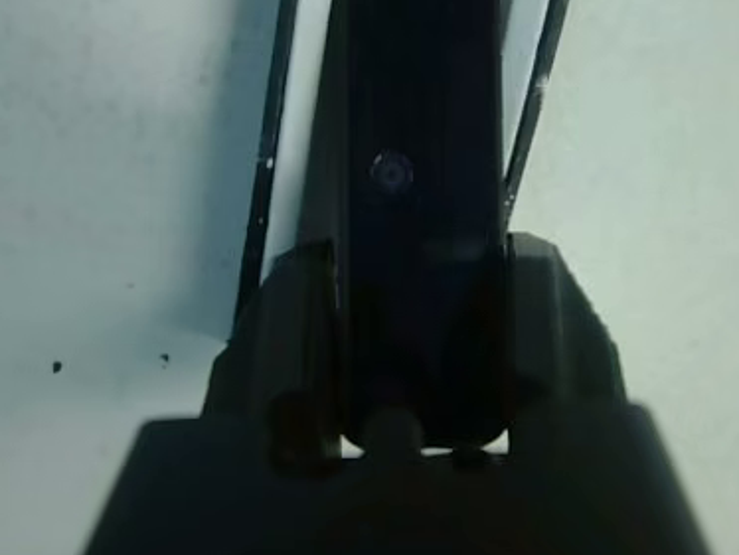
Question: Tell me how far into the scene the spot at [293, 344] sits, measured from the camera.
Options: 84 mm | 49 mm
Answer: 84 mm

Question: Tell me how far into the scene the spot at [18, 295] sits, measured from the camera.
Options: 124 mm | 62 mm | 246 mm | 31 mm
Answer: 124 mm

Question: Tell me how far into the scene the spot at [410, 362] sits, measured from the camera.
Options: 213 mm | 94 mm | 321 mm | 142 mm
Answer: 94 mm

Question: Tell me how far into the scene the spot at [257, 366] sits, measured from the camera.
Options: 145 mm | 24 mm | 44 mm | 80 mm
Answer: 80 mm

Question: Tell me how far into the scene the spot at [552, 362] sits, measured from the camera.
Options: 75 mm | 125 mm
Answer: 75 mm

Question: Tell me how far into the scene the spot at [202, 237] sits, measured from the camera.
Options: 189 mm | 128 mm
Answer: 128 mm

